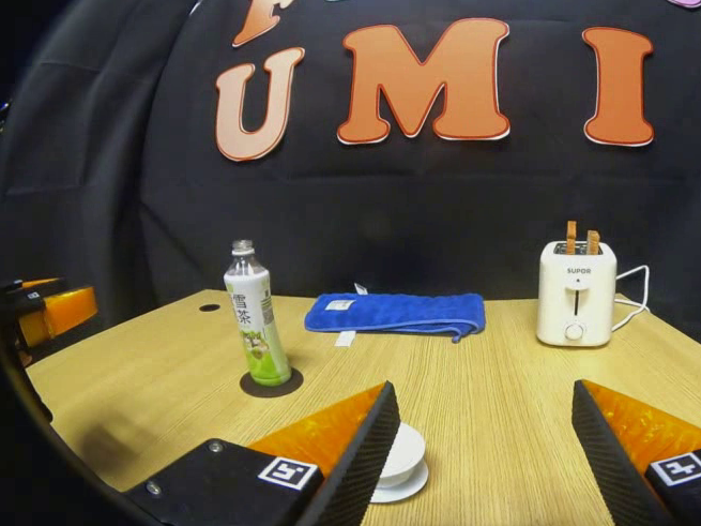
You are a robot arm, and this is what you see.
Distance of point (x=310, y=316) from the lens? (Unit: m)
About 0.683 metres from the camera.
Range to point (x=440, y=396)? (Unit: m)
The depth is 0.387 metres.
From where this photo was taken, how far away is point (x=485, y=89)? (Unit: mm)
The camera is 576 millimetres from point (x=485, y=89).
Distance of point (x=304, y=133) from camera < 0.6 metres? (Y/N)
N
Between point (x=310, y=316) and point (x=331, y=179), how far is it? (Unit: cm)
Somewhere around 33.3 centimetres.
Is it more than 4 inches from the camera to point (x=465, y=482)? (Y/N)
Y
